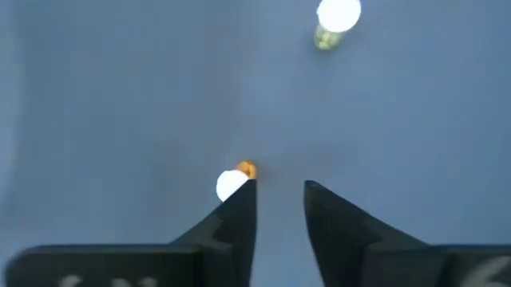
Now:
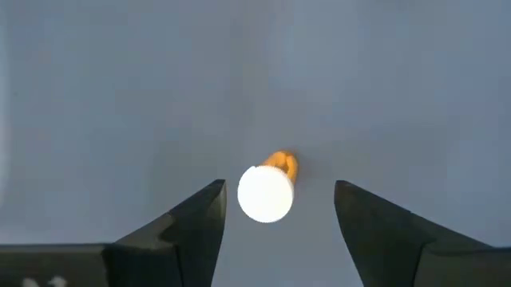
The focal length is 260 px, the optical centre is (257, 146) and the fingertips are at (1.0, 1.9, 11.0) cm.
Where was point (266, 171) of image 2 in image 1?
[235, 174]
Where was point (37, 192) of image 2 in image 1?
[42, 191]
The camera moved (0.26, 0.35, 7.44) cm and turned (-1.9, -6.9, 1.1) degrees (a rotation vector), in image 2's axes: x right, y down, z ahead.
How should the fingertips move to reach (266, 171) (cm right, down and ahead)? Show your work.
In image 1: (235, 174)
Lens distortion: small
With the camera's turn undone = (235, 174) rotated by (1.9, 6.9, -1.1) degrees = (267, 165)
Shift in y = 165 - 171 = -6 px, too small to triangulate
Depth by eye ≈ 11.5 cm
Right of the camera = (x - centre x) × depth / focal length = (266 - 257) × 11.5 / 260 = 0.4 cm
Down from the camera = (y - centre y) × depth / focal length = (171 - 146) × 11.5 / 260 = 1.1 cm
Offset = (right, down, depth) - fingertips = (0.4, 1.1, 11.5) - (1.0, 1.9, 11.0) = (-0.6, -0.8, 0.5) cm
Between the fingers? maybe
